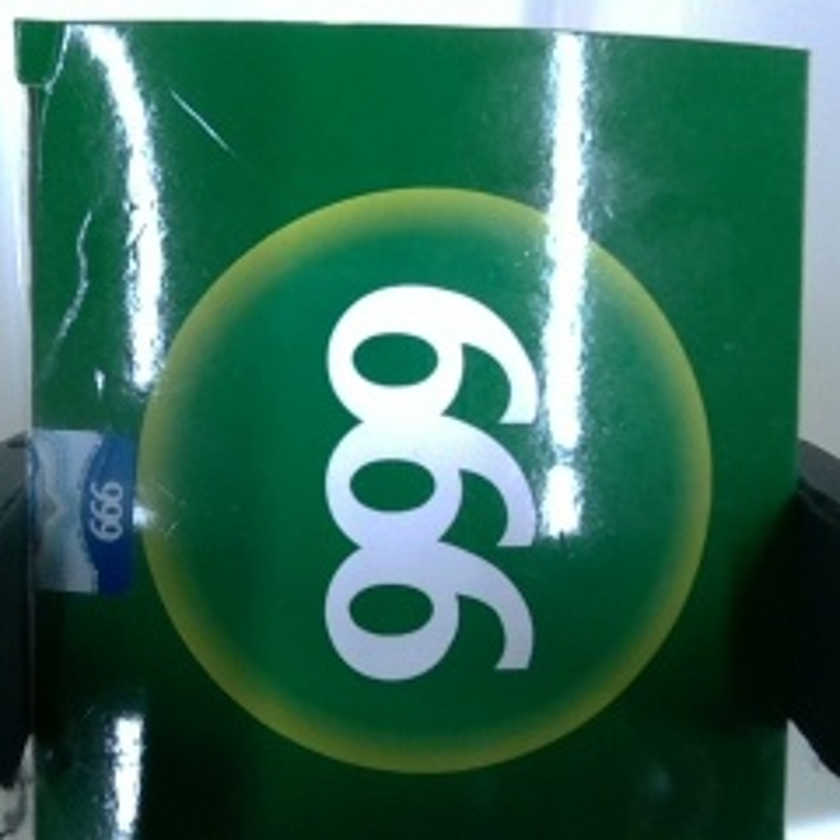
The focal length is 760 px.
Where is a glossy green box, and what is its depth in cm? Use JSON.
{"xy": [418, 246], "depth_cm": 7.5}
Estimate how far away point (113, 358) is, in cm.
7.5
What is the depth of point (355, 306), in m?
0.075
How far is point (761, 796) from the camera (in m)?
0.081
